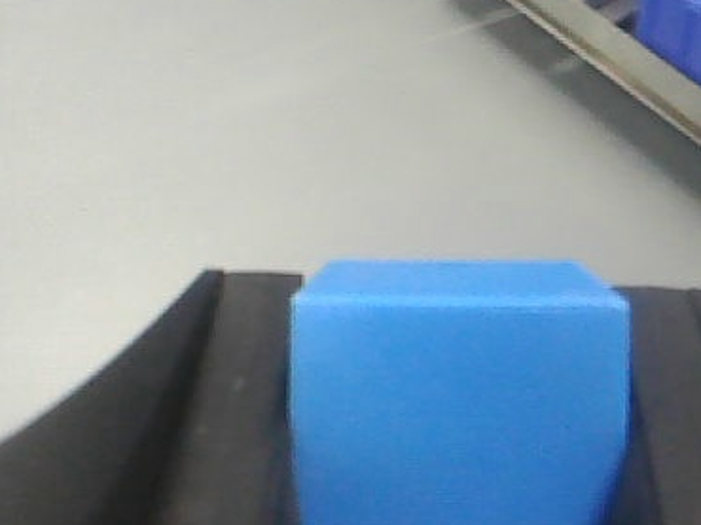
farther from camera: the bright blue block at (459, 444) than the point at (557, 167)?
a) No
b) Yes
a
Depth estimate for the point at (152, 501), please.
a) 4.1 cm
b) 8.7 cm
b
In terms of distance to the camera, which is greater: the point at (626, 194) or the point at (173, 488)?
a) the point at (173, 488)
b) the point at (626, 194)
b
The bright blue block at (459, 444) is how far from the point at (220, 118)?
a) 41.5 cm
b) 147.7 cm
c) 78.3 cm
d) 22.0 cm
b
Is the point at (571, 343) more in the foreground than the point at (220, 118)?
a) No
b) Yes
b
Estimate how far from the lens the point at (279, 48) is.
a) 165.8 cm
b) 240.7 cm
a
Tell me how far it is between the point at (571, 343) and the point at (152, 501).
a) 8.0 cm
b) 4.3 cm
b
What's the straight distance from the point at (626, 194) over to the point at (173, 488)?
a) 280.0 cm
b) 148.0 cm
b
